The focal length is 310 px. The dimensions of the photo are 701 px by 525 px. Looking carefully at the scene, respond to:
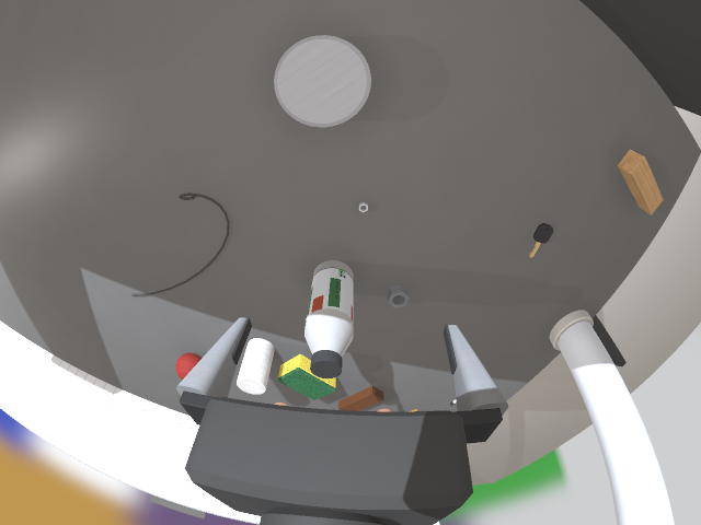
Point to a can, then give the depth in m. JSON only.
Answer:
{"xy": [322, 81], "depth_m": 0.233}

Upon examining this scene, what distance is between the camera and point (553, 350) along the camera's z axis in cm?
50.2

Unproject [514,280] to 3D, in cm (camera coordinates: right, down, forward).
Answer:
(23.3, 2.6, 40.0)

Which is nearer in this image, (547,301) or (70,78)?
(70,78)

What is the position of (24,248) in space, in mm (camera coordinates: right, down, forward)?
(-646, -27, 372)

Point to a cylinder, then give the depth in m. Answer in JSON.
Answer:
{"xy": [255, 366], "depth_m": 0.425}

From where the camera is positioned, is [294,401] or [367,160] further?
[294,401]

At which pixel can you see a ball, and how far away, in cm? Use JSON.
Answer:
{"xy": [186, 364], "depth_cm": 46.4}

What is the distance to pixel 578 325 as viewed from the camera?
1.391 ft

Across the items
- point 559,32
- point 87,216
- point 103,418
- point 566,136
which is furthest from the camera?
point 103,418

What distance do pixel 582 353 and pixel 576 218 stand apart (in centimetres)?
22.3

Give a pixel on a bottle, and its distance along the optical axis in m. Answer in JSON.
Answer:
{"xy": [330, 317], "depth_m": 0.302}

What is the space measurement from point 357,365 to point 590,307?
1.428ft

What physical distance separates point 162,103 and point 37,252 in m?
0.434

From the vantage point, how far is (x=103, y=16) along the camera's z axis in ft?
0.625

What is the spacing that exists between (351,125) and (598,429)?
51.1 cm

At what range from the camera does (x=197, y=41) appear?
0.229 m

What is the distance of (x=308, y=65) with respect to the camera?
224 millimetres

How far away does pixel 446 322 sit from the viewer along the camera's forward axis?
1.463ft

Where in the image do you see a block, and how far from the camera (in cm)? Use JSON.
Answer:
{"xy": [641, 181], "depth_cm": 26.8}

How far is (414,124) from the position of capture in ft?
0.937

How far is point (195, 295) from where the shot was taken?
42.2 centimetres

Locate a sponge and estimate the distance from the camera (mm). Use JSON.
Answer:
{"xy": [303, 378], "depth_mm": 477}
